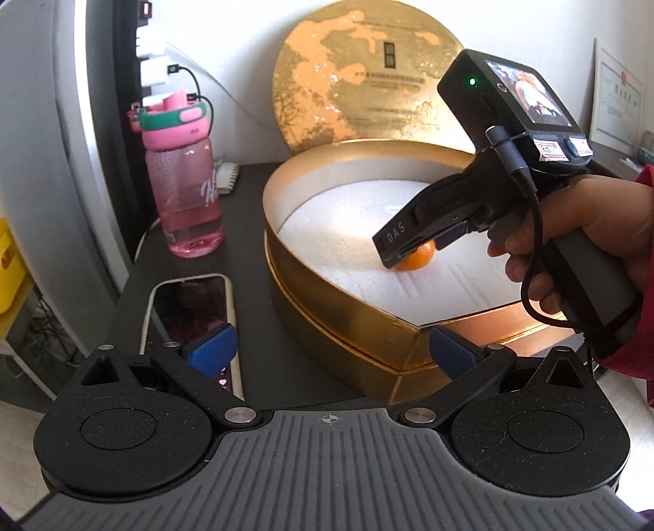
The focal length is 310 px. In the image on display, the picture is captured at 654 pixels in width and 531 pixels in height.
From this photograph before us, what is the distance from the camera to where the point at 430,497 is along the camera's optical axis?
1.45 inches

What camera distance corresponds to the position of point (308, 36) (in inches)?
14.51

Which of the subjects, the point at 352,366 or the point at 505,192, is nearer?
the point at 505,192

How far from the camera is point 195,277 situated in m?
0.27

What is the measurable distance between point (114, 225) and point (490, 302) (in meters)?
0.47

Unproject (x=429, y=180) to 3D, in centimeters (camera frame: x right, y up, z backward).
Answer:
(14.6, 11.9, -44.4)

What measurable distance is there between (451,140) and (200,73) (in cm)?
43.9

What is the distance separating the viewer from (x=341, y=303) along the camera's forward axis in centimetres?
16.9

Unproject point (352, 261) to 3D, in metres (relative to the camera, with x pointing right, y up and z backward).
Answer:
(0.018, -0.004, -0.295)

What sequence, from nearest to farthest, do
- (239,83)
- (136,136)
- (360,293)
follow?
1. (360,293)
2. (136,136)
3. (239,83)

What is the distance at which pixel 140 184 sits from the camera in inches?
15.57

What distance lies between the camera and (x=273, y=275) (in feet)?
0.76

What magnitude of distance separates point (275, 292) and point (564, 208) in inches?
8.27

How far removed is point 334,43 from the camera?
0.38 m

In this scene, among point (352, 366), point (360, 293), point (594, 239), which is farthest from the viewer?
point (360, 293)

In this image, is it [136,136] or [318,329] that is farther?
[136,136]

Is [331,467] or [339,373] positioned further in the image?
[339,373]

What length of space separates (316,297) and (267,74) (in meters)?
0.44

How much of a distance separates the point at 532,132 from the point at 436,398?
0.12 meters

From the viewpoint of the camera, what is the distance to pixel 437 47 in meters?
0.40

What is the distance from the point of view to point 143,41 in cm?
27.2

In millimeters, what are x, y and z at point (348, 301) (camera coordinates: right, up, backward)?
(8, -24, -164)

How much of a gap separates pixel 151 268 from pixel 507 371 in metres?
0.33
